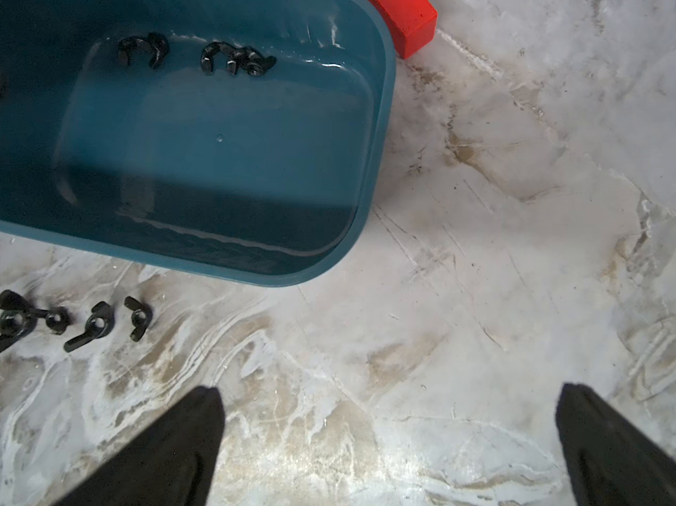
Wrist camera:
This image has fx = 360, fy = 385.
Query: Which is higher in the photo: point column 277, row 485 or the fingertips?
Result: In the photo, the fingertips appear higher than point column 277, row 485.
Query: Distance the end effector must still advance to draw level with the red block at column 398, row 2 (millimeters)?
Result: Around 212 millimeters to go.
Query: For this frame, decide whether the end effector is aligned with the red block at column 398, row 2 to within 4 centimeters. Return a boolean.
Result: False
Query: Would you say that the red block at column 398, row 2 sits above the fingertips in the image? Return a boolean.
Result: True.
